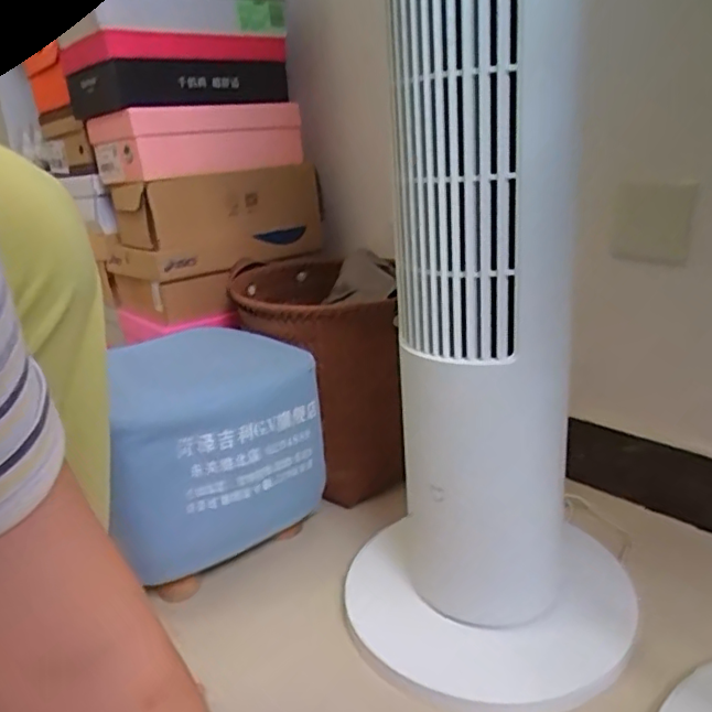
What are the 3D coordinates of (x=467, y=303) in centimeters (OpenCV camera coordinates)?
(8.7, -4.1, 49.6)

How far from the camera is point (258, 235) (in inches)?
40.85

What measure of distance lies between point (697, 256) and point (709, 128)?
0.255 metres

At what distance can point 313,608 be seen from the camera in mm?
646

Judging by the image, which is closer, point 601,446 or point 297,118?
point 601,446

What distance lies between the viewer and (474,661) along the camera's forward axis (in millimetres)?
555

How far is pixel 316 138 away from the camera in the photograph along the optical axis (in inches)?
43.25

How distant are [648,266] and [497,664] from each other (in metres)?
0.523

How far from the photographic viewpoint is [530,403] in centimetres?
56.3

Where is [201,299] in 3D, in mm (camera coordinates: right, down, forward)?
(-239, -88, 979)

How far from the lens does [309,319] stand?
2.531 ft

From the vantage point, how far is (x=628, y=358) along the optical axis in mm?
967

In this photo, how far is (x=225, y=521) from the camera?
669 mm

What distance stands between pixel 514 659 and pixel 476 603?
0.198ft

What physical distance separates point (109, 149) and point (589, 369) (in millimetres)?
852

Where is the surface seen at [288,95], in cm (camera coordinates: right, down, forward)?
(-11.9, -45.7, 111.3)

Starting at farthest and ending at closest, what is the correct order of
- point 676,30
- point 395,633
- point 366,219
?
point 366,219
point 395,633
point 676,30

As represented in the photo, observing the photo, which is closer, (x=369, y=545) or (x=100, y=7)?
(x=369, y=545)

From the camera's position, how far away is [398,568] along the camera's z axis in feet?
2.128

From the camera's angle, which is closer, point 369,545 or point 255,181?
point 369,545

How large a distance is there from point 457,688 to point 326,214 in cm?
76.6

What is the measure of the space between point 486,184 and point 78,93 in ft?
2.684

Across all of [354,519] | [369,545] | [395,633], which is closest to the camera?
[395,633]
